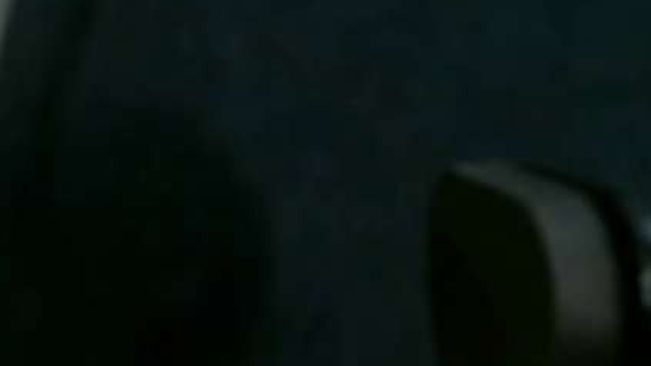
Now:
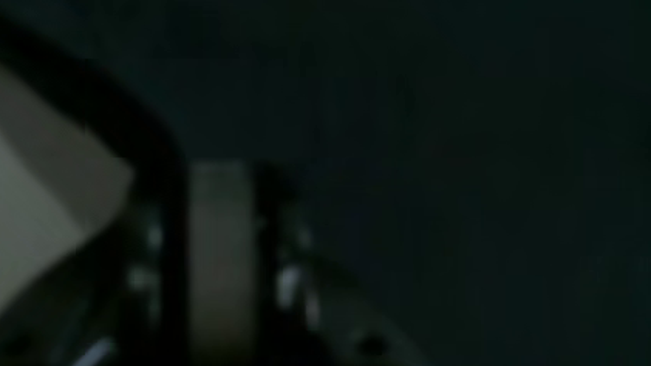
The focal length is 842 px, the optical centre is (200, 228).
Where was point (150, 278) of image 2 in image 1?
on the gripper
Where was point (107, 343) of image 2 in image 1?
on the gripper
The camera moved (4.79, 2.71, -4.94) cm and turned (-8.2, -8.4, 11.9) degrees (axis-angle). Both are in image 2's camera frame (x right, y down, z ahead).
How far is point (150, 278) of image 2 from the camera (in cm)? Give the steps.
Match in image 1: it moves with the camera, so can't triangulate
Depth ≈ 9.8 cm
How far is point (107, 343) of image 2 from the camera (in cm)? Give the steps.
Match in image 1: it moves with the camera, so can't triangulate
Depth ≈ 8.7 cm
